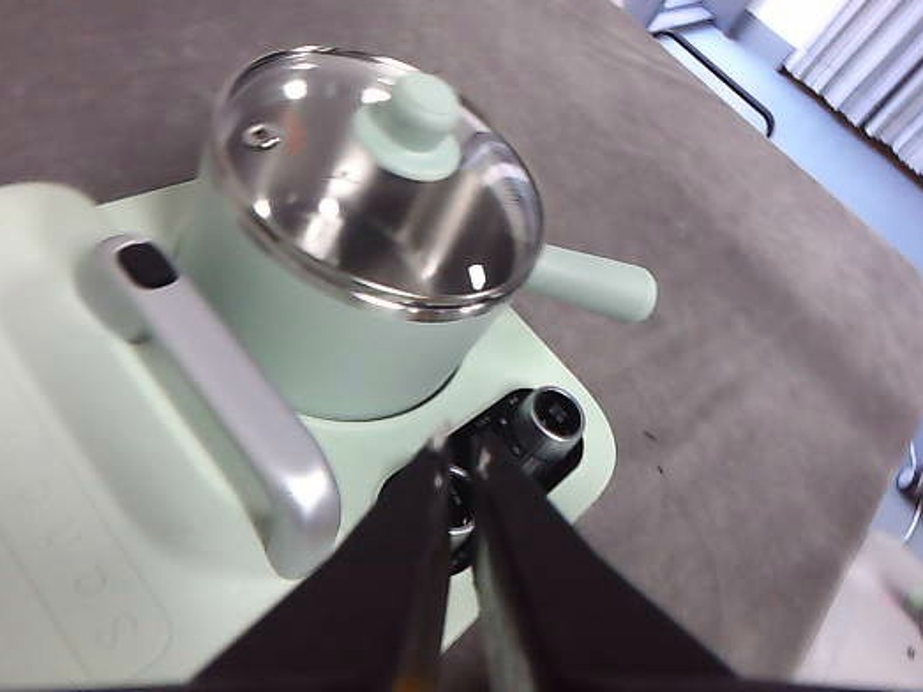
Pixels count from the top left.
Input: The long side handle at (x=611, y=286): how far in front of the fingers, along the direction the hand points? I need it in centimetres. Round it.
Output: Estimated 29 cm.
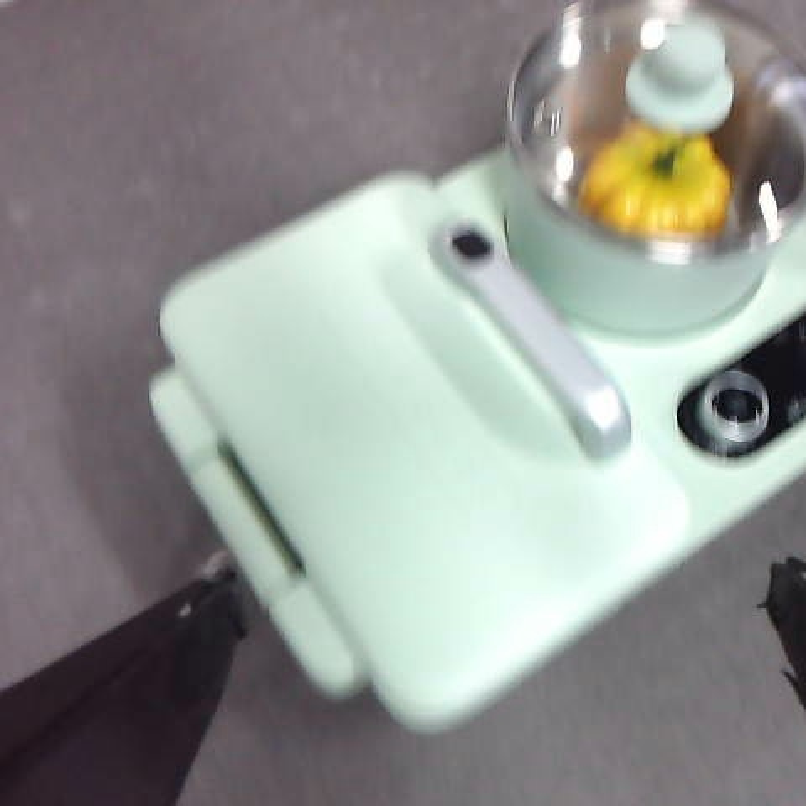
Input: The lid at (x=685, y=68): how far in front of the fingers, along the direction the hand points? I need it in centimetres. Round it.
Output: Estimated 25 cm.
